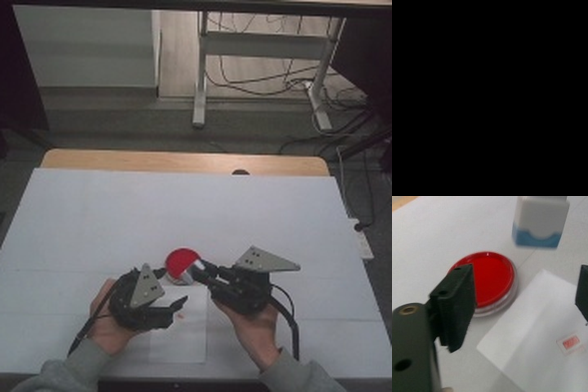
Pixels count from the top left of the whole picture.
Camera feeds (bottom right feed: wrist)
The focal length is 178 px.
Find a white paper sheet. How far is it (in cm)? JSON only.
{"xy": [537, 327], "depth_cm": 16.1}
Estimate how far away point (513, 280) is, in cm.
18.1
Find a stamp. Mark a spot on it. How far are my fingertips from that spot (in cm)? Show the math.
Where the fingertips would meet: pixel (522, 286), depth: about 10.8 cm
Stamp: pixel (541, 217), depth: about 8.9 cm
Ahead = object depth - fingertip depth = 8.9 - 10.8 = -1.9 cm
Right of the fingertips: about 0.9 cm
Down from the fingertips: about -3.4 cm
Straight-line distance = sqrt(ahead^2 + right^2 + down^2) = sqrt((-1.9)^2 + 0.9^2 + (-3.4)^2) = 4.0 cm
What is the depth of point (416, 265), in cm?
23.8
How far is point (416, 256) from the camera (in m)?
0.248
